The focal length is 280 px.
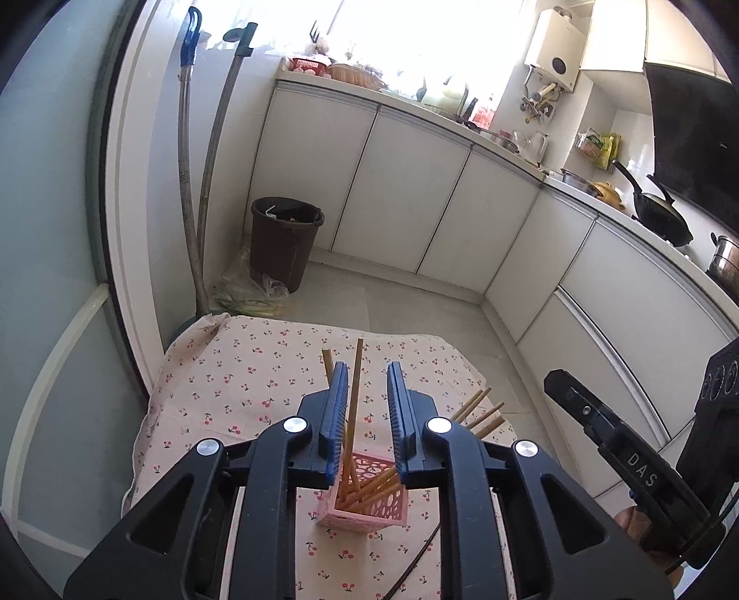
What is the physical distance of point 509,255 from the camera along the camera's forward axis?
1.257 metres

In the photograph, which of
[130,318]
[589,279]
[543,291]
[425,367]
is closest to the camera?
[130,318]

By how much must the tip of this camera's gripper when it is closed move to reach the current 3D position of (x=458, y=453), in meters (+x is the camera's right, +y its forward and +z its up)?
(0.024, -0.066, -0.005)

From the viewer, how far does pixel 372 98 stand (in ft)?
2.757

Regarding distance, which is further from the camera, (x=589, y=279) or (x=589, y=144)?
(x=589, y=144)

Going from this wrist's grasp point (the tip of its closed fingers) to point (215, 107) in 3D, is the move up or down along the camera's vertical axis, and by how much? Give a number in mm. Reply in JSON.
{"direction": "up", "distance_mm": 488}

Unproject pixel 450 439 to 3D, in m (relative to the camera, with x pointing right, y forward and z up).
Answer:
(0.023, 0.071, -0.038)

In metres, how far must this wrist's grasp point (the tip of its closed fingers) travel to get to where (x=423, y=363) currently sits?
0.445

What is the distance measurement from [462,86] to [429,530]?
1703 millimetres

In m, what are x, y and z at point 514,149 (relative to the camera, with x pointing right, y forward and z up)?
(0.722, 1.134, 0.757)

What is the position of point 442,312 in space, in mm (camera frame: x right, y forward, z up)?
(337, 1291, -51)

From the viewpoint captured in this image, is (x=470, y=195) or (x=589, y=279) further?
(x=470, y=195)

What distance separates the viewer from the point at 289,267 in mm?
947

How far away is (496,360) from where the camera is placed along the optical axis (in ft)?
3.689

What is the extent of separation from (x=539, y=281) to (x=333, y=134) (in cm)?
100.4

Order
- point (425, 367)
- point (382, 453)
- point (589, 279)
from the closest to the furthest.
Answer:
point (382, 453)
point (425, 367)
point (589, 279)

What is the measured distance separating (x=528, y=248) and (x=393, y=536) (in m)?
1.226

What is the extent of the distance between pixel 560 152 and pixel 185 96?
5.884 ft

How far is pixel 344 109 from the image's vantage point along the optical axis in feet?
2.856

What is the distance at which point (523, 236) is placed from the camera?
3.848ft

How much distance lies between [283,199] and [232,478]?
1075 mm

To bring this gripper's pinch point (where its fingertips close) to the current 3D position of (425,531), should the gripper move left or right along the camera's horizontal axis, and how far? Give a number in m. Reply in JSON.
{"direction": "right", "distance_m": 0.074}

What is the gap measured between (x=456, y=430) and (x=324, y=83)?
110.6cm

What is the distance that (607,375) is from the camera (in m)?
0.631

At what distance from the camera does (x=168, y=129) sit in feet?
1.103

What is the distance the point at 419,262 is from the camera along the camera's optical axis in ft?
4.205
